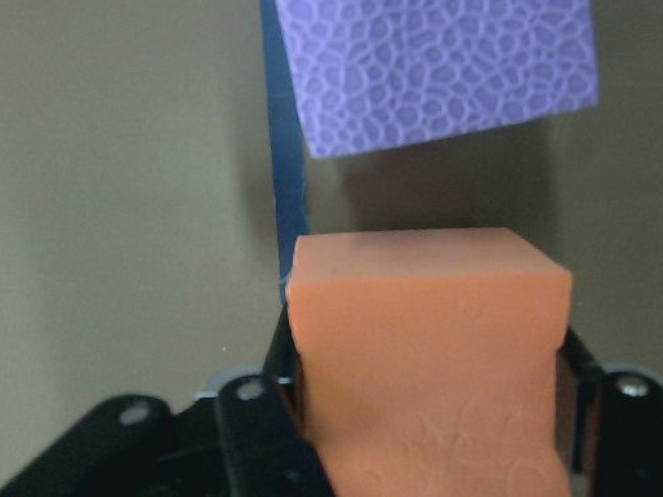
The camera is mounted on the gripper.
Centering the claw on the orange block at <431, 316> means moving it 0.001 meters to the right and 0.017 meters up.
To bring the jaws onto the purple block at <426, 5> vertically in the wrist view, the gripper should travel 0.080 meters up.
